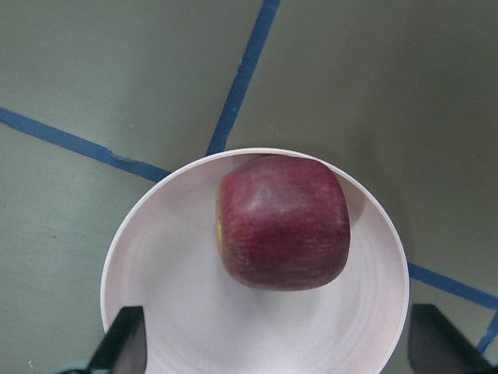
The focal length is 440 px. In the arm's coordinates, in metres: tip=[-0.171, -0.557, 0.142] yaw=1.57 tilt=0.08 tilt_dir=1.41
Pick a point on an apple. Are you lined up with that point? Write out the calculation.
Apple: at (283, 224)
Where the gripper would land: (259, 260)
Offset right in the image ~ 0.012 m
Offset up in the image ~ 0.019 m
Image right, in the arm's axes = (cos(yaw), sin(yaw)) = (cos(1.57), sin(1.57)) = (0.001, 1.000)
Image up, in the arm's axes = (-sin(yaw), cos(yaw)) = (-1.000, 0.001)
Move = offset right * image right + offset up * image up = 0.012 * (0.001, 1.000) + 0.019 * (-1.000, 0.001) = (-0.019, 0.012) m
New position = tip + move = (-0.171, -0.557) + (-0.019, 0.012) = (-0.190, -0.545) m
Distance to move = sqrt((-0.019)**2 + 0.012**2) = 0.022 m
Lined up (within 0.02 m)? 0.022 >= 0.02, so no
